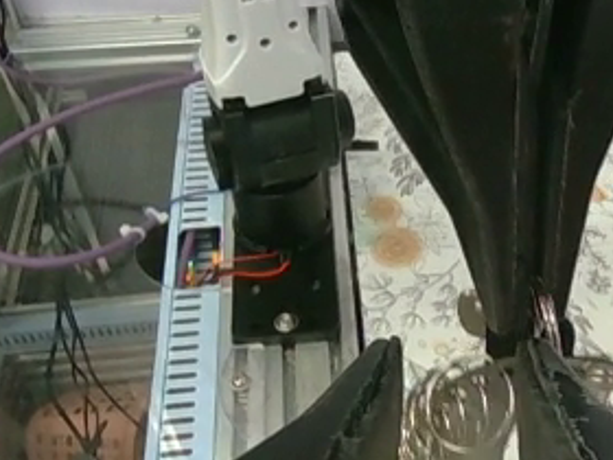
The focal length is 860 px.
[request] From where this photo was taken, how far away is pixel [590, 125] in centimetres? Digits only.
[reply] 14.5
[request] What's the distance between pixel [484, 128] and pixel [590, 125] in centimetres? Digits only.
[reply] 2.0
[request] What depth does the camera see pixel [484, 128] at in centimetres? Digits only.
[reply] 14.2
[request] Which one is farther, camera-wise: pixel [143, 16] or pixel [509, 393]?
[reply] pixel [143, 16]
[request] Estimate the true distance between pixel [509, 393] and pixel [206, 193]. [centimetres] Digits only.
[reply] 50.9
